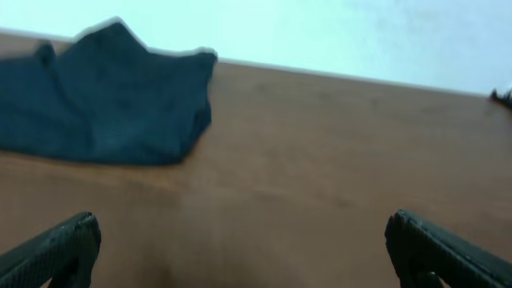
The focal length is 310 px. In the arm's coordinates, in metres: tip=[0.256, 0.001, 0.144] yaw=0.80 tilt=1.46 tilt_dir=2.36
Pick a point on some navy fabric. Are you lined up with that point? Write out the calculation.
Navy fabric: at (103, 104)
Spot straight below the gripper: below the image
Error right in the image ≈ -0.147 m
Error up in the image ≈ 0.246 m
Image right, in the arm's axes = (cos(yaw), sin(yaw)) = (cos(0.80), sin(0.80)) = (0.697, 0.717)
Image up, in the arm's axes = (-sin(yaw), cos(yaw)) = (-0.717, 0.697)
Move = error right × image right + error up × image up = -0.147 × (0.697, 0.717) + 0.246 × (-0.717, 0.697) = (-0.279, 0.066) m
Goal = tip + move = (0.256, 0.001) + (-0.279, 0.066) = (-0.023, 0.067) m
Distance to move = √((-0.279)² + 0.066²) = 0.287 m
Lined up (within 0.02 m)? 0.287 ≥ 0.02, so no
